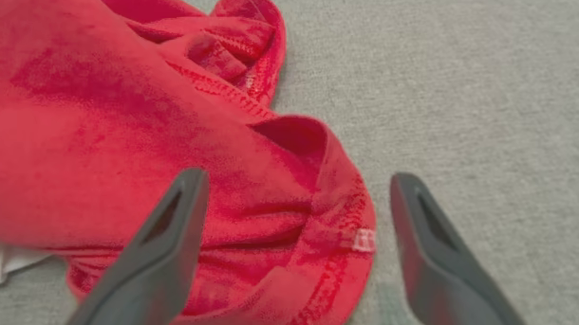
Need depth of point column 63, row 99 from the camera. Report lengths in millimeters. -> 150
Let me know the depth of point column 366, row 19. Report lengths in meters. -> 0.237
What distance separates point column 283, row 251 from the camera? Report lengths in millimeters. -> 137
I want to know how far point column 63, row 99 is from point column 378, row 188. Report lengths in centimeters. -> 10.6
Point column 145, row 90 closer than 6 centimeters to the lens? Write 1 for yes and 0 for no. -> 0
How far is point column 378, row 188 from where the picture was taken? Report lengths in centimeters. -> 15.7
